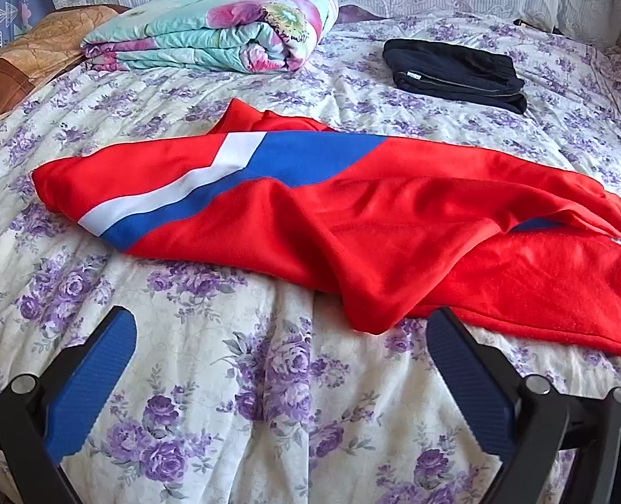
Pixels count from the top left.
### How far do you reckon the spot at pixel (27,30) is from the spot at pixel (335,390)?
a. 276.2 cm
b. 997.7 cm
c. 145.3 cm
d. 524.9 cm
c

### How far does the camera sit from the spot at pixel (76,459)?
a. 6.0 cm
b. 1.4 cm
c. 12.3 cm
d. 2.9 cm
c

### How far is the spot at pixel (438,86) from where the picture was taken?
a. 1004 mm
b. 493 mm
b

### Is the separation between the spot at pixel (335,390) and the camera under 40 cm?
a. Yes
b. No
a

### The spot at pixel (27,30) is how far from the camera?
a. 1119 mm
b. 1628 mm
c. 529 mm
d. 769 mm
d

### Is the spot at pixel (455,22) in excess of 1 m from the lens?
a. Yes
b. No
b

